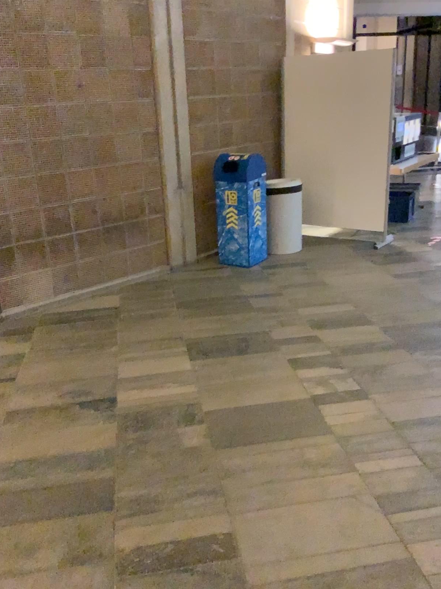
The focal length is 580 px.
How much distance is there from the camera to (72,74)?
4.53m

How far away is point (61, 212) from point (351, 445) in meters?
3.07

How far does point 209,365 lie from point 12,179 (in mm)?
2113

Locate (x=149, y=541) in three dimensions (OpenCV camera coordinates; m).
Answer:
(-0.27, 0.93, 2.20)

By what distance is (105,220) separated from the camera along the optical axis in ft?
16.4

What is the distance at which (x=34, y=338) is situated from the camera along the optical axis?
4.17m

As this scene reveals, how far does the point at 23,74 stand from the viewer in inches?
167

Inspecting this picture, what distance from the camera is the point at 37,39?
427 centimetres

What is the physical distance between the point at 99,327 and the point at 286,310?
4.60 ft

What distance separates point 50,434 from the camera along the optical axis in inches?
117

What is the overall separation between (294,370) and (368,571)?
157cm

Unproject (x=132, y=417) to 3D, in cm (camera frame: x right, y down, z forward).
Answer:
(-46, 65, 307)

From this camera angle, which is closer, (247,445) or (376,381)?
(247,445)

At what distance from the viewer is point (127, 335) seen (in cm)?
412

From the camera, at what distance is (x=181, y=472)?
2.60 metres

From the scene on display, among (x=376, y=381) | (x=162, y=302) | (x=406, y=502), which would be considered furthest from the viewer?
(x=162, y=302)

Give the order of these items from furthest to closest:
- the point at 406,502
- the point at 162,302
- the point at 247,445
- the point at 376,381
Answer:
the point at 162,302
the point at 376,381
the point at 247,445
the point at 406,502

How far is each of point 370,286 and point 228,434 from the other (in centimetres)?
245

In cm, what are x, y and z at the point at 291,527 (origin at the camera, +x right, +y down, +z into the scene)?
(27, 90, 224)

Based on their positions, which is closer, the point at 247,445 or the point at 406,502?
the point at 406,502

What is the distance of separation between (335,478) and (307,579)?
1.92 feet

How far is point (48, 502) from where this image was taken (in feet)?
8.05
